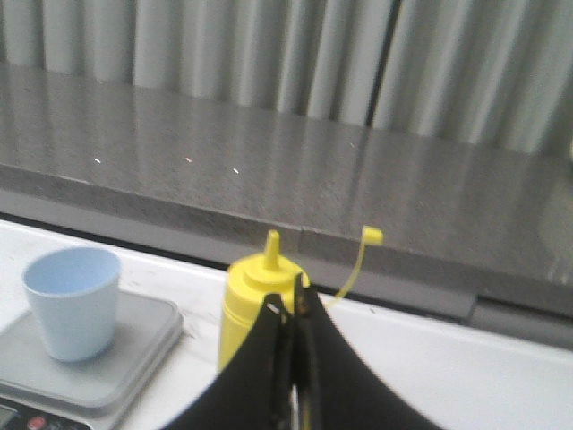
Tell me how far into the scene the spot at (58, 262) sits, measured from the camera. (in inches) 15.5 in
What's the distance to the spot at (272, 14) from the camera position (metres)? 1.103 m
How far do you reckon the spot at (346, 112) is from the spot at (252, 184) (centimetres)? 55.7 cm
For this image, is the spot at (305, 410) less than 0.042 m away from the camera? No
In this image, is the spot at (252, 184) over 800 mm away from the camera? No
